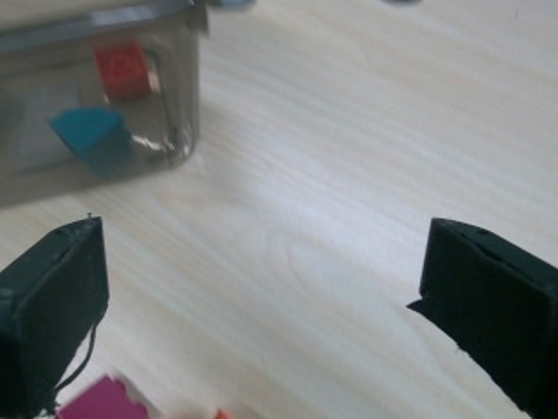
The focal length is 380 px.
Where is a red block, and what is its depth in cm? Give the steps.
Position in the image: (119, 60)
Endpoints: (101, 76), (146, 67)
Apparent size = sqrt((146 - 101)**2 + (76 - 67)**2) = 46 px
Real size ~ 3.3 cm
Distance from the camera = focal length * real size / apparent size = 380 * 3.3 / 46 = 27.3 cm
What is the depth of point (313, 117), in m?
0.267
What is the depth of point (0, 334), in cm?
6.0
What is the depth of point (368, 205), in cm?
23.8
